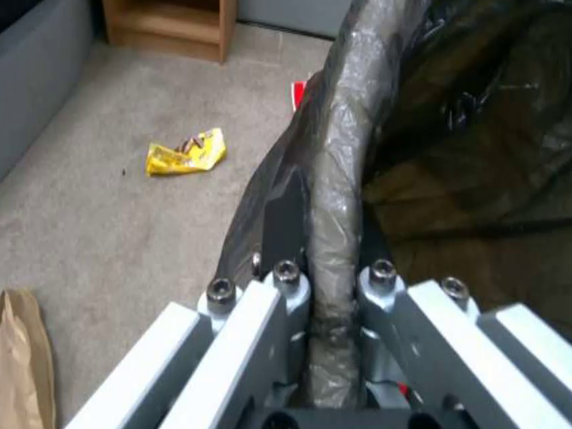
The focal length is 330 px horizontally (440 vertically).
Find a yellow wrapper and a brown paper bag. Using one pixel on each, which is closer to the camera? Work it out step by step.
Yellow wrapper: at (166, 161), depth ≈ 73.6 cm
Brown paper bag: at (15, 350), depth ≈ 43.1 cm
Compare the depths: 43.1 < 73.6
Answer: brown paper bag
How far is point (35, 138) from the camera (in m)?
0.751
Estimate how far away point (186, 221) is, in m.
0.681
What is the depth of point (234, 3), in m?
1.207
